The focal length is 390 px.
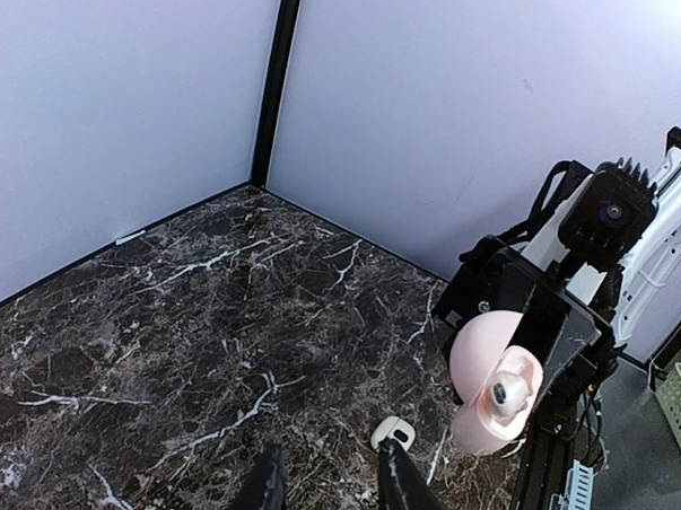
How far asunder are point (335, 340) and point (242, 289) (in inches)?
6.45

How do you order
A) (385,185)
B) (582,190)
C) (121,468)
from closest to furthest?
1. (582,190)
2. (121,468)
3. (385,185)

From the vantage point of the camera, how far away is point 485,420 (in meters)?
0.115

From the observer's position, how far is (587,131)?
0.553 m

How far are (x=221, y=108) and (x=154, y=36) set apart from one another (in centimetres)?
23.7

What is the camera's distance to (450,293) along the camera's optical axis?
0.739 ft

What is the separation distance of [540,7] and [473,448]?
68.2 centimetres

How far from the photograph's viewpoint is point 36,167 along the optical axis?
41.9cm

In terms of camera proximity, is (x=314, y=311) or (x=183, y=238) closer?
(x=314, y=311)

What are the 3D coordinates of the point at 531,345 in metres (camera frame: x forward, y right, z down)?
(0.196, 0.107, 0.051)

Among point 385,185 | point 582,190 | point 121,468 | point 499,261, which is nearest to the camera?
point 582,190

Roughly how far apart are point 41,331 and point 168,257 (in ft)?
0.804

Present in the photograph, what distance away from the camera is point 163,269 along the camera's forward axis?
569 millimetres

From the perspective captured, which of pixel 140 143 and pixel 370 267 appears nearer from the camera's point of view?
pixel 140 143

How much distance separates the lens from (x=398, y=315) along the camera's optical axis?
617 millimetres

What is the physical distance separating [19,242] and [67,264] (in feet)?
0.349

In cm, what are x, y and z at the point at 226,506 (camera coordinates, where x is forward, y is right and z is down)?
(31.7, -11.1, 25.0)

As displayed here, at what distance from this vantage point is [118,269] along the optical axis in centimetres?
54.1

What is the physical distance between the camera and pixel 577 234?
16.5 centimetres

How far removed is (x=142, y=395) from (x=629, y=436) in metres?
0.741

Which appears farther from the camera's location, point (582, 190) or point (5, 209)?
point (5, 209)

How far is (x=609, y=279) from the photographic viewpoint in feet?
0.898

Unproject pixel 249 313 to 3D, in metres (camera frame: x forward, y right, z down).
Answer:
(0.545, -0.132, 0.084)
